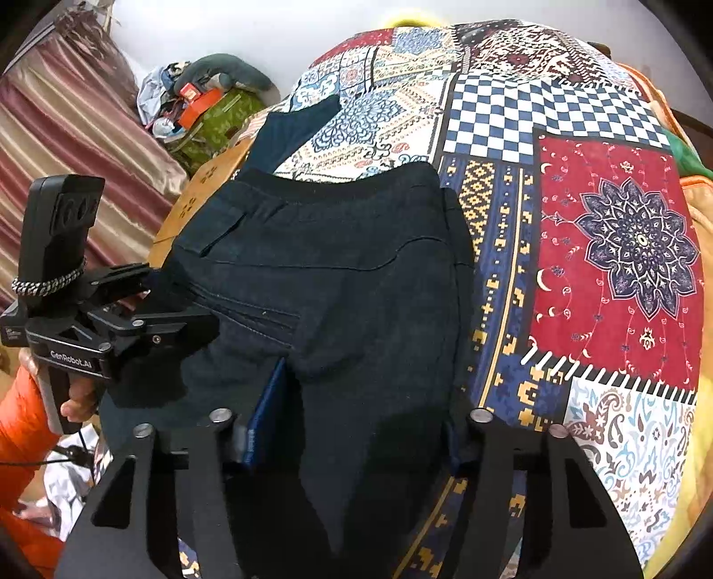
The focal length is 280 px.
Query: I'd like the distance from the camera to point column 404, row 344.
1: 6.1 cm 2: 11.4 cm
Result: 2
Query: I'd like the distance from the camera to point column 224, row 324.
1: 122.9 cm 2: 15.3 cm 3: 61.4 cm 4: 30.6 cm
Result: 2
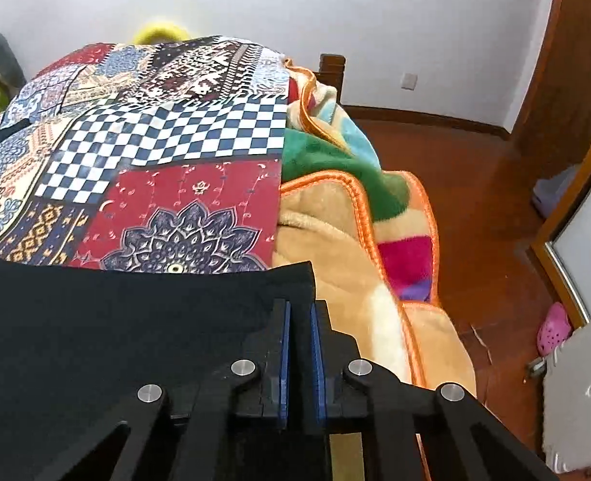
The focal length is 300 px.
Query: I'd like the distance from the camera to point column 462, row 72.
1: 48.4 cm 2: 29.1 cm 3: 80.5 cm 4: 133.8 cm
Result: 4
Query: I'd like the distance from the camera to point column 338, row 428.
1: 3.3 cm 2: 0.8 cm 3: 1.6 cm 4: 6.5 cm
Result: 4
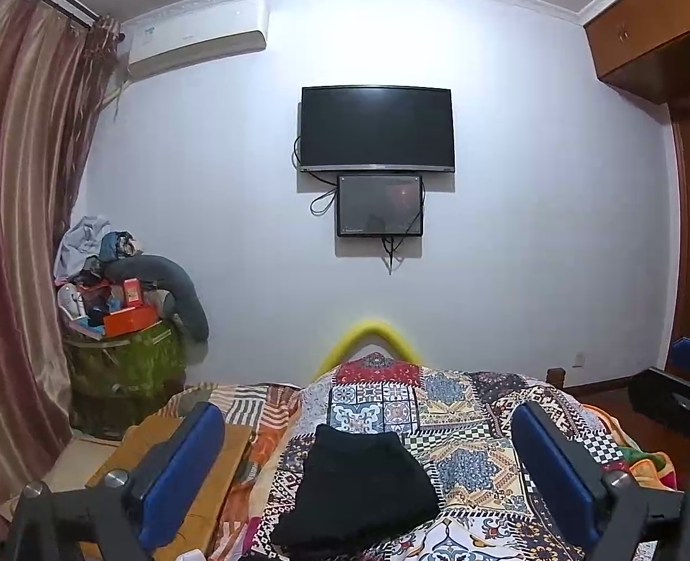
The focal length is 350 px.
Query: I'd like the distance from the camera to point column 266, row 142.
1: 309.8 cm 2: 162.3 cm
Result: 2
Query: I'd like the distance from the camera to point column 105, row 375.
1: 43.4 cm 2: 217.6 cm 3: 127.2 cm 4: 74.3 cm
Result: 3
